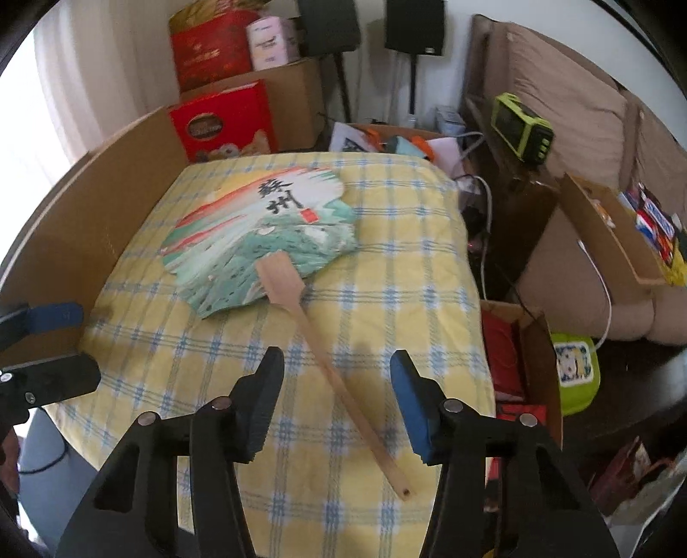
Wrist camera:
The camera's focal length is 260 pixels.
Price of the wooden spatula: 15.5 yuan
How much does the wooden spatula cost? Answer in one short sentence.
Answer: The wooden spatula costs 15.5 yuan.
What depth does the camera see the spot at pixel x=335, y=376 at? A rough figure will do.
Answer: 0.15 meters.
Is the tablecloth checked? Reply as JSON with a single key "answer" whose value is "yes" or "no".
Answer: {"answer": "yes"}
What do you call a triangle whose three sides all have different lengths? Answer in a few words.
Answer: A scalene triangle
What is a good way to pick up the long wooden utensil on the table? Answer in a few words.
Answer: Grip it across its thin handle
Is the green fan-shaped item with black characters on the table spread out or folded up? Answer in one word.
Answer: Spread
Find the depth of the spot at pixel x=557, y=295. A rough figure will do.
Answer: 0.38 meters.
